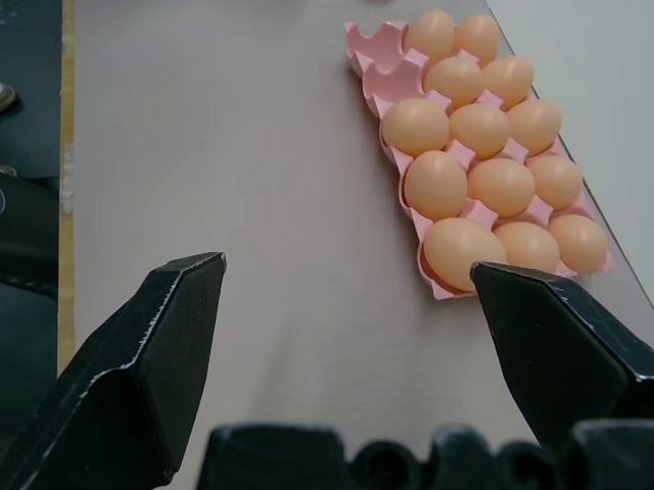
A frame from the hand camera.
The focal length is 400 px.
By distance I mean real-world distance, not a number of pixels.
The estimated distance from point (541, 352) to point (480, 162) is 224 mm.
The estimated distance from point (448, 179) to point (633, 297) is 176 mm.
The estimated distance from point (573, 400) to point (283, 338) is 172 mm.
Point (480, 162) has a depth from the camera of 274 mm.
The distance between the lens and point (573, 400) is 66 mm.
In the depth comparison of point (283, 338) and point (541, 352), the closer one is point (541, 352).
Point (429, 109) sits 258 mm from the camera.
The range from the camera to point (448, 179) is 240 mm.
